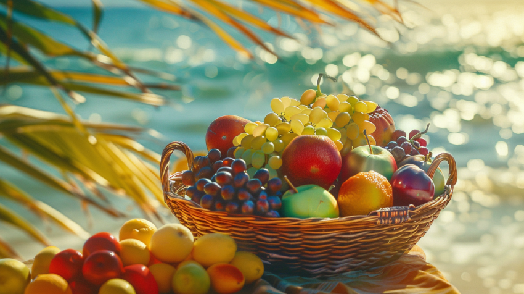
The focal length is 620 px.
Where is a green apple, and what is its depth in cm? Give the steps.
Pixel: (309, 203)
Edges: (282, 202), (338, 204)
Size in pixels = sqrt((338 - 282)**2 + (204 - 202)**2) = 56 px
Real size ~ 7.2 cm
Depth = focal length * real size / size in pixels = 620 * 7.2 / 56 = 79.7 cm
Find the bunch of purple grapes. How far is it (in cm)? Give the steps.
Pixel: (232, 187)
Edges: (182, 173), (280, 201)
Size in pixels = sqrt((280 - 182)**2 + (201 - 173)**2) = 102 px
Real size ~ 13.1 cm
Depth = focal length * real size / size in pixels = 620 * 13.1 / 102 = 79.6 cm
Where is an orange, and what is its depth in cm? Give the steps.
Pixel: (364, 194)
Edges: (338, 203), (390, 184)
Size in pixels = sqrt((390 - 338)**2 + (203 - 184)**2) = 55 px
Real size ~ 7.2 cm
Depth = focal length * real size / size in pixels = 620 * 7.2 / 55 = 81.2 cm
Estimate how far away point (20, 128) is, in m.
1.019
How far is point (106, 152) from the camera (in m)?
1.075
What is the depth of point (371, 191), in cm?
80.7
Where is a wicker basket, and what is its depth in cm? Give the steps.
Pixel: (311, 233)
Edges: (170, 209), (421, 236)
Size in pixels = sqrt((421 - 170)**2 + (236 - 209)**2) = 252 px
Real size ~ 32.2 cm
Depth = focal length * real size / size in pixels = 620 * 32.2 / 252 = 79.2 cm
